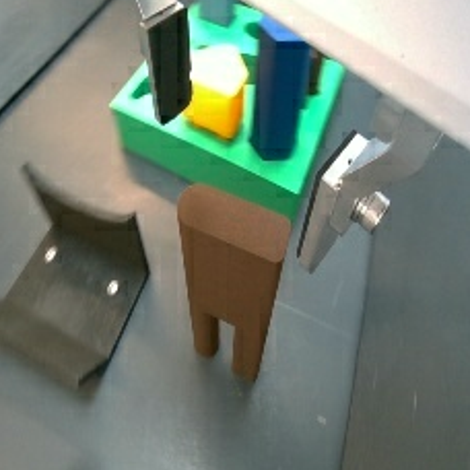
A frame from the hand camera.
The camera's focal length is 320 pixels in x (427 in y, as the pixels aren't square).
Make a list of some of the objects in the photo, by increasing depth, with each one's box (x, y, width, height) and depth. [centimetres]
brown two-pronged block: [177, 183, 114, 198]; 16.8 cm
blue block: [249, 16, 62, 145]; 26.4 cm
yellow block: [183, 45, 66, 95]; 31.3 cm
green block holder: [109, 4, 235, 217]; 36.1 cm

